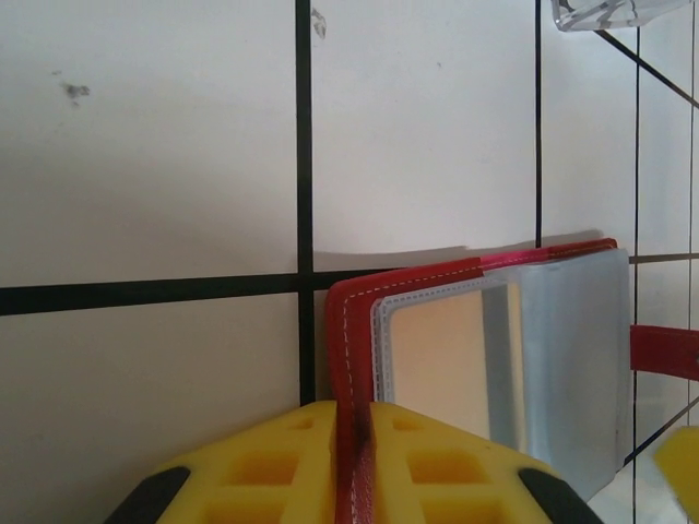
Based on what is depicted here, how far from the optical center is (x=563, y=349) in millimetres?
149

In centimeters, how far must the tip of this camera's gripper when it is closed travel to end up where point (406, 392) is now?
1.5

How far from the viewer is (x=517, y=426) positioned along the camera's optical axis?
13.2cm

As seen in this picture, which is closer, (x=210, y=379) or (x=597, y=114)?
(x=210, y=379)

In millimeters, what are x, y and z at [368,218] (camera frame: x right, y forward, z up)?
(5, 103, 11)

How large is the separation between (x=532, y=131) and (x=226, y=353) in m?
0.128

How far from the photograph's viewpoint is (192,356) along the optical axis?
78 millimetres

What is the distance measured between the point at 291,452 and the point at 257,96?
0.216 feet

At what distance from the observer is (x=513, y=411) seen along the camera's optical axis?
0.130 meters

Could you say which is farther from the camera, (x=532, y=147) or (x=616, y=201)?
(x=616, y=201)

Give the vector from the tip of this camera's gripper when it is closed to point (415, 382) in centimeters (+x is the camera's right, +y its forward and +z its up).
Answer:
(1.5, 0.9, 0.6)

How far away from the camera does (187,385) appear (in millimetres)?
77

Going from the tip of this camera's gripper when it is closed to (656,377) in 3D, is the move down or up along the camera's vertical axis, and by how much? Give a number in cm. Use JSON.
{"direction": "down", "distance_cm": 2.9}

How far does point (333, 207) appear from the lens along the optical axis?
9.7cm

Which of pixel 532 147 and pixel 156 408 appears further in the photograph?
pixel 532 147

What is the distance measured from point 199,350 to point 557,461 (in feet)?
0.435

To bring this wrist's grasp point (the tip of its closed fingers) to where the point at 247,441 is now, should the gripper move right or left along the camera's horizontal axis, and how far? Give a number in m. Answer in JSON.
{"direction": "left", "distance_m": 0.018}

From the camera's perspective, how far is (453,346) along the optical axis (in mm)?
111

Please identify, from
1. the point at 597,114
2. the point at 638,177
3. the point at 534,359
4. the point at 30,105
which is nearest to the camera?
the point at 30,105

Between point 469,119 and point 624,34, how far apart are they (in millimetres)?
138

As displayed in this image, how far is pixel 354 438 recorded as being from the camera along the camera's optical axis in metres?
0.090

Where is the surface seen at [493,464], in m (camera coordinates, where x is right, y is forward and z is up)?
(0.022, 0.065, -0.030)

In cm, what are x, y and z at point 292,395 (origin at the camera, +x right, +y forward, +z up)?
(-1.2, 9.1, -2.8)

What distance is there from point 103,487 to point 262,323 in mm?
37

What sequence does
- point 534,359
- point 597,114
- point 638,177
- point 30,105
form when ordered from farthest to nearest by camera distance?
1. point 638,177
2. point 597,114
3. point 534,359
4. point 30,105

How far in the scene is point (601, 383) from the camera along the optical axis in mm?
172

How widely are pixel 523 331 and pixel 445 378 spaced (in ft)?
0.124
